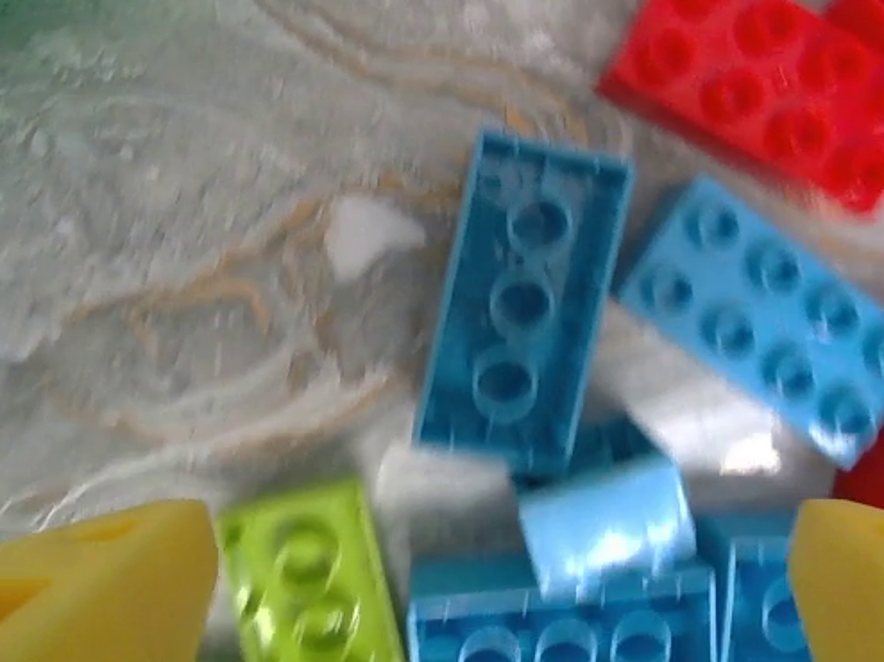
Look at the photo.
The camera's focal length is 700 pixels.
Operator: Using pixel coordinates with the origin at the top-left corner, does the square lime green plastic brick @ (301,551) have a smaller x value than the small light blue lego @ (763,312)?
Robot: yes
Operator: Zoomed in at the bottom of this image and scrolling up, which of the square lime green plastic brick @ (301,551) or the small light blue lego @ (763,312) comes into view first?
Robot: the square lime green plastic brick
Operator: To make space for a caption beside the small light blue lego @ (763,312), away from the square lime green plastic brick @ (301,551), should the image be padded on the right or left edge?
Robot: right
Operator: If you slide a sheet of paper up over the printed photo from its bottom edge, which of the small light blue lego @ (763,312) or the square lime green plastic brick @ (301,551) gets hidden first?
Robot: the square lime green plastic brick
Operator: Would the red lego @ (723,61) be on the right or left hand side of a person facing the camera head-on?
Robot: left
